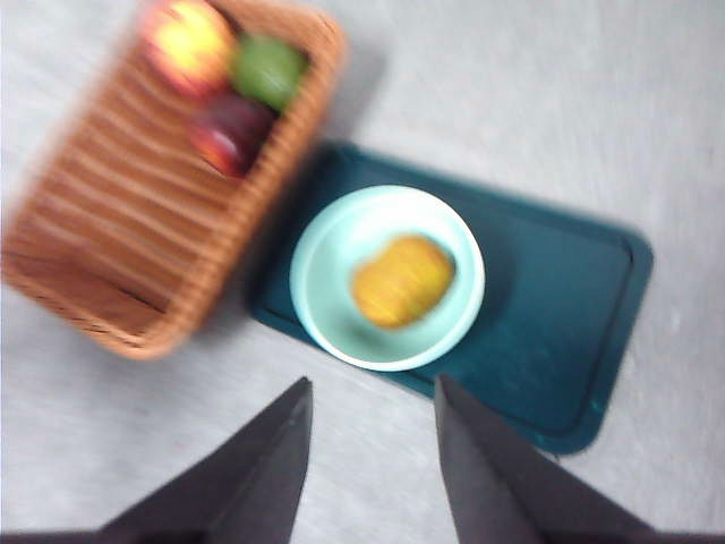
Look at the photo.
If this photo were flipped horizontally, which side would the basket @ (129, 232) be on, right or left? right
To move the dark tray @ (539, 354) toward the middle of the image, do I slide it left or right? left
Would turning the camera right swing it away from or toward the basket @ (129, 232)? away from
